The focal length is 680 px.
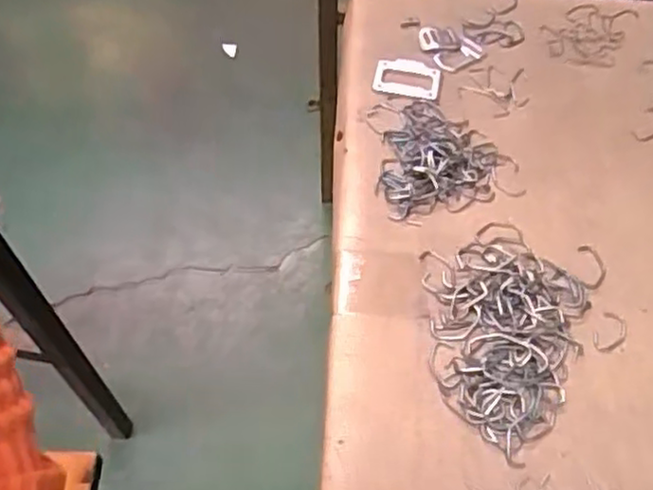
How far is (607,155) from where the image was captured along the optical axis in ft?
1.61

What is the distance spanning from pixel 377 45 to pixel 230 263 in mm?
900

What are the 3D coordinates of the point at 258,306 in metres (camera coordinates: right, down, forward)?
(-0.130, 0.120, 1.338)

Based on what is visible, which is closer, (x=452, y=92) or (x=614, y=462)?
(x=614, y=462)

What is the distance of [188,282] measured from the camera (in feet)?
4.54

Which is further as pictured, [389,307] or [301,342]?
[301,342]

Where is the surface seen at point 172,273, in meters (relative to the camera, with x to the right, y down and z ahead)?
(-0.304, 0.057, 1.394)

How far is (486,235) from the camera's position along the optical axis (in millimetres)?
447

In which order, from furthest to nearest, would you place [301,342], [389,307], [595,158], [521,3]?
[301,342] → [521,3] → [595,158] → [389,307]

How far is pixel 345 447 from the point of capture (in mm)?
368

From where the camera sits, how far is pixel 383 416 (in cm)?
37.6

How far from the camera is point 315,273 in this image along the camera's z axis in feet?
4.43

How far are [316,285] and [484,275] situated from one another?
0.92m

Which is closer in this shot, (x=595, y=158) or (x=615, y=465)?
(x=615, y=465)

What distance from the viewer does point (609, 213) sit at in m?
0.46

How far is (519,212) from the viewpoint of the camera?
1.511 ft

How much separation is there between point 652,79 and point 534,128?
128mm

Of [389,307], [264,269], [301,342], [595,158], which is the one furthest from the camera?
[264,269]

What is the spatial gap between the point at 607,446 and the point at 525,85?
289 mm

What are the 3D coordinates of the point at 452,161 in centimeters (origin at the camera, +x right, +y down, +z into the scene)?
(8.9, -5.9, 47.6)

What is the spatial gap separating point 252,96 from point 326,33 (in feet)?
1.95

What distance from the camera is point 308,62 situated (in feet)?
5.45

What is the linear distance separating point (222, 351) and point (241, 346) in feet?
0.12
